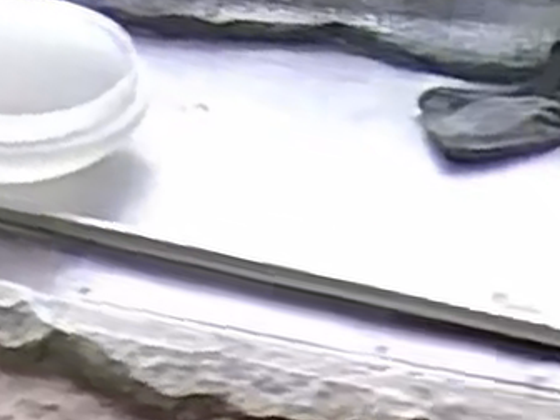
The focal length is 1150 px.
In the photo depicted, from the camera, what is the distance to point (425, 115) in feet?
2.831

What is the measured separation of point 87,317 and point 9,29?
0.290m

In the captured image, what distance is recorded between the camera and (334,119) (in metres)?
0.890

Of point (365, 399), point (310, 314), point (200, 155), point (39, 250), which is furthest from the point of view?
point (200, 155)

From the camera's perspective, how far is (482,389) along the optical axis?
623mm

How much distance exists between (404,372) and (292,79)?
35.1cm

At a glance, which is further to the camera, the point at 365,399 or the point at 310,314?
the point at 310,314

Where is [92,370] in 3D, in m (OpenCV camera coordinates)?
(-0.108, 0.093, 0.660)

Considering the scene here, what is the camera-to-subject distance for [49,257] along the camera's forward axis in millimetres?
754

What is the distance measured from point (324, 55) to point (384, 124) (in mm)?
106

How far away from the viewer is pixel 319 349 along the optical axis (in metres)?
0.657

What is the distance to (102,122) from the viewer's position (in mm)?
757

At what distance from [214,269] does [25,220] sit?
14.3 centimetres

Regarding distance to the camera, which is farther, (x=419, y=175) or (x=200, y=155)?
(x=200, y=155)

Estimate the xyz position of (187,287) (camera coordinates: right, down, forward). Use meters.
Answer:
(-0.058, 0.048, 0.713)

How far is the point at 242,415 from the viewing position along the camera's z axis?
62.4cm

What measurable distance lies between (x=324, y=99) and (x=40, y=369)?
33.8 cm

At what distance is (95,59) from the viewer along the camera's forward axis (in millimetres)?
848

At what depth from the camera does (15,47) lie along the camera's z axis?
33.92 inches

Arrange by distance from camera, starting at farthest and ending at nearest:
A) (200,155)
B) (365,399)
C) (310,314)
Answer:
(200,155), (310,314), (365,399)

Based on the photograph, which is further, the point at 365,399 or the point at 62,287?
the point at 62,287

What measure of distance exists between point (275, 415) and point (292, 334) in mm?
70

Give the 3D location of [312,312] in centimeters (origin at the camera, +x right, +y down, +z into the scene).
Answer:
(1.9, 6.1, 68.9)
